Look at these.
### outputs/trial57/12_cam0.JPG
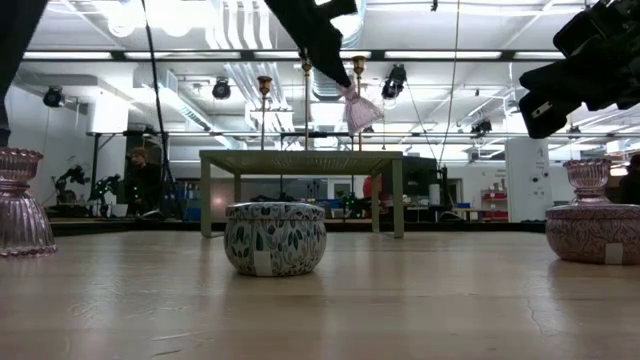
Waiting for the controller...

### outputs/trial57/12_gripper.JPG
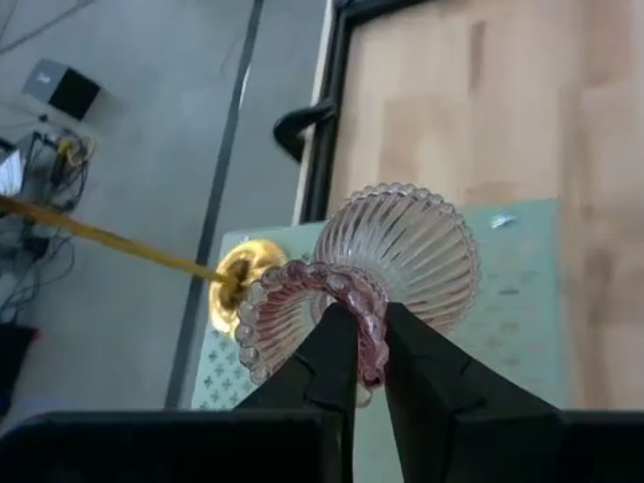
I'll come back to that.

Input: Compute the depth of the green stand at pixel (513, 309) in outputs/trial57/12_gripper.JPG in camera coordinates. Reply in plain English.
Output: That's 19.5 centimetres.
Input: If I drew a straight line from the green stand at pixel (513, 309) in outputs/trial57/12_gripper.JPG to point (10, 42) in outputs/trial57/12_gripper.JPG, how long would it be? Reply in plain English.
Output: Straight line: 520.0 centimetres.
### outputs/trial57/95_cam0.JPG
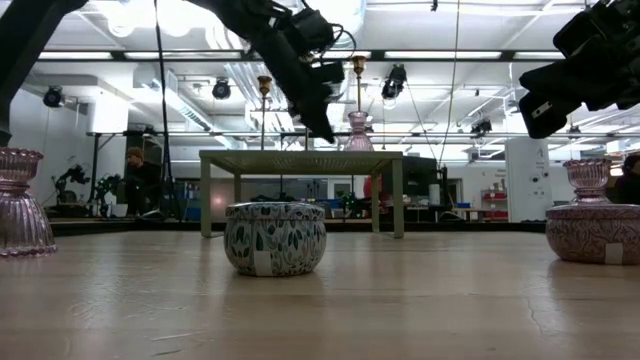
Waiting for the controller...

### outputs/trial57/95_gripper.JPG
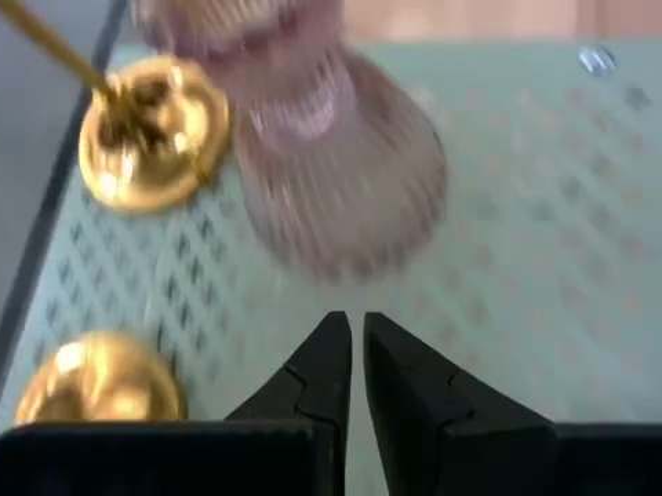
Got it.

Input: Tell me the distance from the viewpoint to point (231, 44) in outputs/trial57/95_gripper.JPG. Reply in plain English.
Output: Close to 7.1 centimetres.
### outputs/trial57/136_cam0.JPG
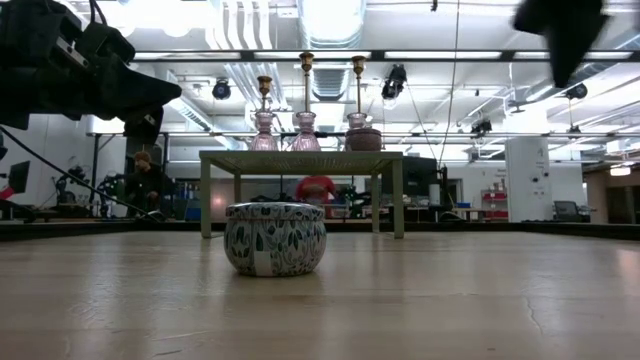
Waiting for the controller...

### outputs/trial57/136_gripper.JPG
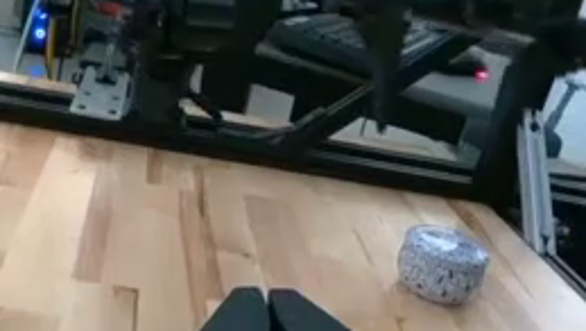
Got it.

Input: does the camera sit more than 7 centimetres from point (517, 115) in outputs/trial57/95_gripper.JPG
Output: yes
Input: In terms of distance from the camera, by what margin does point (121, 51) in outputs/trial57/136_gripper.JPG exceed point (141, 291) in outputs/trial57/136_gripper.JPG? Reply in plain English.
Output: Something like 27.2 centimetres.
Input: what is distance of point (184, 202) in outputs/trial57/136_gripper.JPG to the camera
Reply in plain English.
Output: Looks like 60.7 centimetres.
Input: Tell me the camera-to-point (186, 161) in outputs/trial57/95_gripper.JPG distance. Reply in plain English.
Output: Depth: 16.0 centimetres.
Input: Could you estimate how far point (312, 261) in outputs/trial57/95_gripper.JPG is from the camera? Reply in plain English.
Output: 14.2 centimetres or so.
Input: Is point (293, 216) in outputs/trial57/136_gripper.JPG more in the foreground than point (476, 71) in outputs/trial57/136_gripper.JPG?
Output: yes
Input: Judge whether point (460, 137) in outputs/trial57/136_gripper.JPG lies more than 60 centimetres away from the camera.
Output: yes
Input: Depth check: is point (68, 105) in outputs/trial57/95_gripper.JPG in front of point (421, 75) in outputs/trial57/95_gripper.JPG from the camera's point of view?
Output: no
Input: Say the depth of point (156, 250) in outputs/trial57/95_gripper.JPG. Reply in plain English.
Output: Estimated at 16.3 centimetres.
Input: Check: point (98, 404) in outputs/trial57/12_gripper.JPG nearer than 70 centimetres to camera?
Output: no
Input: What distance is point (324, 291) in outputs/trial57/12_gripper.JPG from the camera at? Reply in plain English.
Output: 11.1 centimetres.
